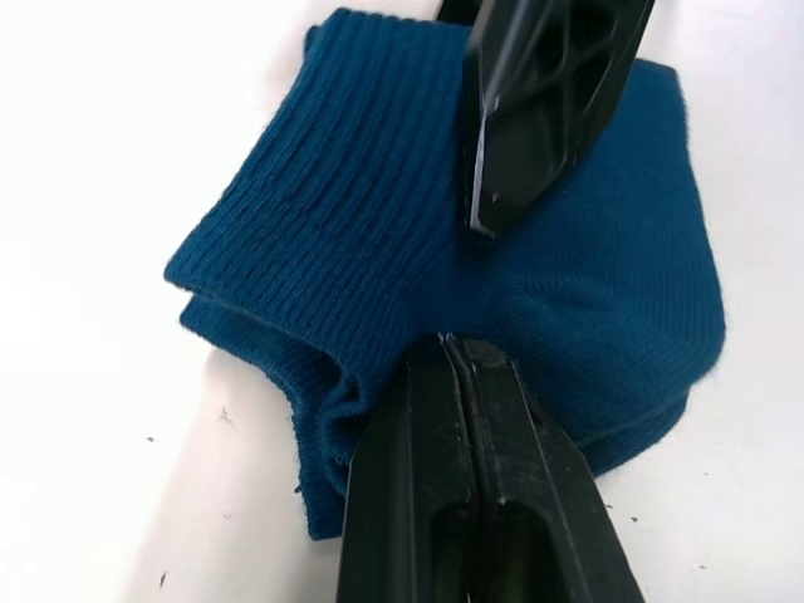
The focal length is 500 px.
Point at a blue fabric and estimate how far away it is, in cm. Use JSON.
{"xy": [331, 256], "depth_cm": 8.2}
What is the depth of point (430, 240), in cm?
9.1
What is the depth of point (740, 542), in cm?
9.0
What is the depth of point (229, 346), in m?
0.09
